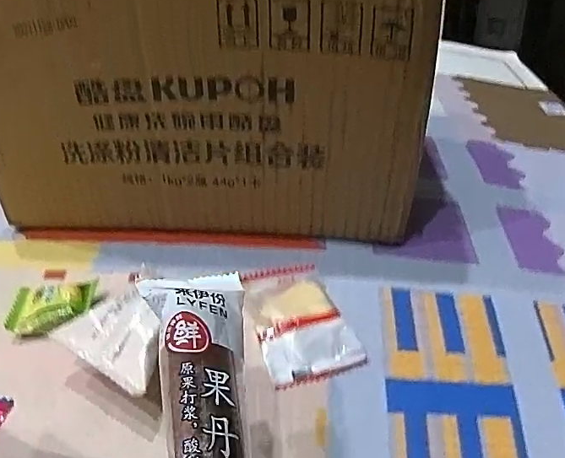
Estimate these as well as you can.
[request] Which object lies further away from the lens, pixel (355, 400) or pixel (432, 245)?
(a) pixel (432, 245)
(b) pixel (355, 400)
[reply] a
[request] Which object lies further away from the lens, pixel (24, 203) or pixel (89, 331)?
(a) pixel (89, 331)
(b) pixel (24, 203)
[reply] b
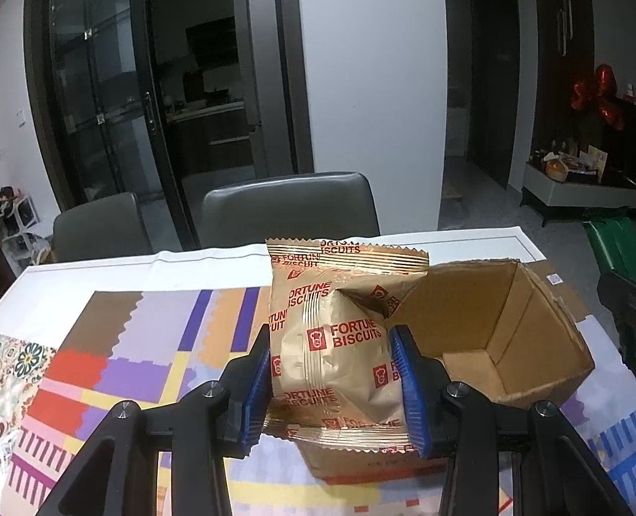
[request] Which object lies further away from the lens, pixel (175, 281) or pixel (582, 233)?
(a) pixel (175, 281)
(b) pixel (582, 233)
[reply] b
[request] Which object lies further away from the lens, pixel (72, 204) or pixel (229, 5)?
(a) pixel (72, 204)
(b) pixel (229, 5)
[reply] b
